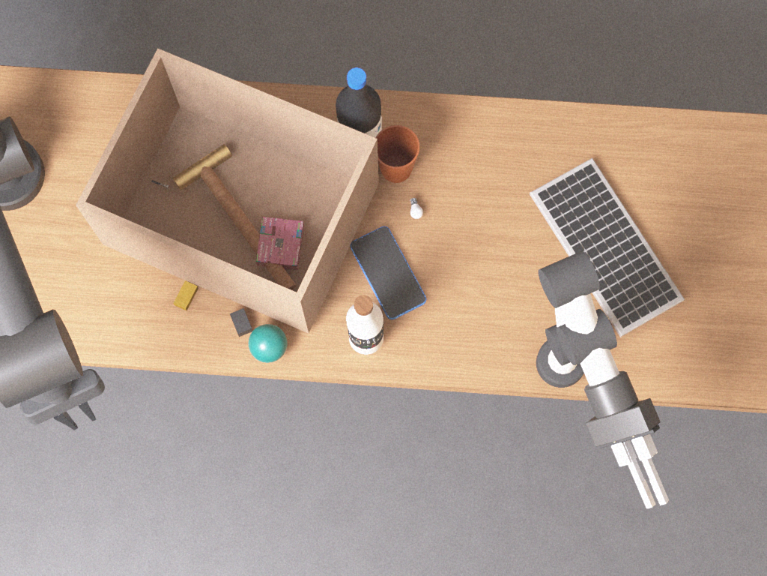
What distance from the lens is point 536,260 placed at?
97.29 inches

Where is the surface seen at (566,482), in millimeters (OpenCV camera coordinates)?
(407, 432, 3125)

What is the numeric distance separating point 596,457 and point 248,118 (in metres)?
1.200

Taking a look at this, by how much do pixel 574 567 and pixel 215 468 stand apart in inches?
32.36

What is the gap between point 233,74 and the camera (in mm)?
3386

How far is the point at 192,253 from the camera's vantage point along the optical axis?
88.60 inches

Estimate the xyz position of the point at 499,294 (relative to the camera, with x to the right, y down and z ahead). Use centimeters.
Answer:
(20.3, 1.1, 245.6)

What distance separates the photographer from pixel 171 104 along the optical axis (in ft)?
8.181

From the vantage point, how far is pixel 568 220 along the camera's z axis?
2.472 meters

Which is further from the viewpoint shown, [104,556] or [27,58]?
[27,58]

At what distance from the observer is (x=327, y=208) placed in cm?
249.6

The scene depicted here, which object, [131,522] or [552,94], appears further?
[552,94]

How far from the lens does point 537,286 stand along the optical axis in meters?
2.459

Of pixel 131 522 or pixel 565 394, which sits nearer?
pixel 565 394

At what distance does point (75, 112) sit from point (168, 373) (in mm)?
827

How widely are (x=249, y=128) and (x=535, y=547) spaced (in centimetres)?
118.5

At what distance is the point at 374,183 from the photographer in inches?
96.79
